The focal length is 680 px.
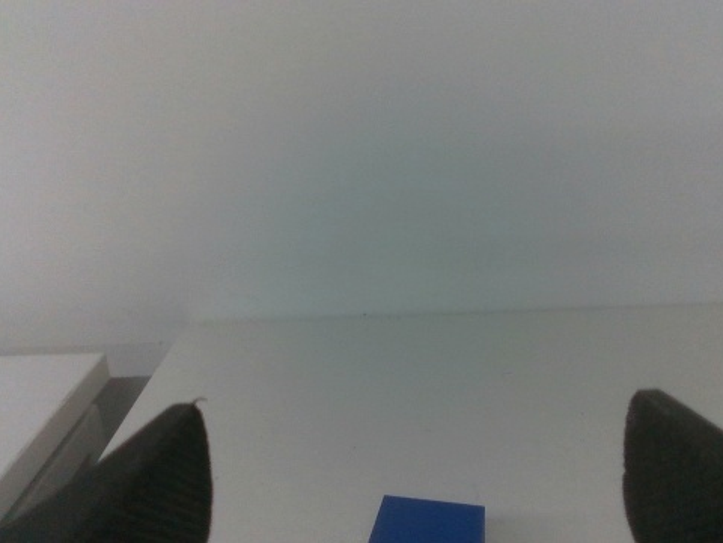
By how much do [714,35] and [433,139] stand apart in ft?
0.784

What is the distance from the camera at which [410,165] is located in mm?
591

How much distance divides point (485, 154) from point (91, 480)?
0.526 m

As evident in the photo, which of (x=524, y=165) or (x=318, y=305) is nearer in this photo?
(x=524, y=165)

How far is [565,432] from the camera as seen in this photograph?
45.4cm

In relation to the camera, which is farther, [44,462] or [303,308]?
[303,308]

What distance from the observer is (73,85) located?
58.8 centimetres

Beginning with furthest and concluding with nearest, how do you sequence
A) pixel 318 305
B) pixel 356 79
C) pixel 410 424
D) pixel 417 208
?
pixel 318 305 > pixel 417 208 > pixel 356 79 > pixel 410 424

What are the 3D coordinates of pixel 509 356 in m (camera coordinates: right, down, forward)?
(0.123, 0.071, 0.558)

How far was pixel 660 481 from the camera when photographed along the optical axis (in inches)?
3.97

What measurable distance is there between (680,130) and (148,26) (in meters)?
0.447

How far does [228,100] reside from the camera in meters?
0.583

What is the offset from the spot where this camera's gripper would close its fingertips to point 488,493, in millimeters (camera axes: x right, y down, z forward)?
(65, 104, 286)

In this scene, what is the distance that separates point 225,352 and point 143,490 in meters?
0.520

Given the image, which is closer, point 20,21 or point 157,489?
point 157,489

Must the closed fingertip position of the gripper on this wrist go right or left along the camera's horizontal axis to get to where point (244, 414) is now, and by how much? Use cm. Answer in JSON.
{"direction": "left", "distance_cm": 9.7}

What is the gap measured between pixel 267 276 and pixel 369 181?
13.3 centimetres

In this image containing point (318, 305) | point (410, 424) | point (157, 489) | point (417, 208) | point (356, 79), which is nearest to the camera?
point (157, 489)

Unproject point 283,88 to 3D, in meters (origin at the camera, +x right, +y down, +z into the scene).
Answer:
(-0.064, -0.153, 0.576)

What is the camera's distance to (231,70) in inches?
22.57

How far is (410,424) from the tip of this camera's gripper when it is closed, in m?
0.371

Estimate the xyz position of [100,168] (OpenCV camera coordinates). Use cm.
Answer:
(-22.8, -9.0, 61.4)

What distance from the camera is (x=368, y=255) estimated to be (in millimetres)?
625

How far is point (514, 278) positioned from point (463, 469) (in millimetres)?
241

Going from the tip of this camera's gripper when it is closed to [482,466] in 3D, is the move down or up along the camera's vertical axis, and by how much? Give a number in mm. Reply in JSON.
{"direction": "down", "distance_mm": 95}

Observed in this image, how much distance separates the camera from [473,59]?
0.555 metres

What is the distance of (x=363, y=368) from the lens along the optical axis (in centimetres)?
55.9
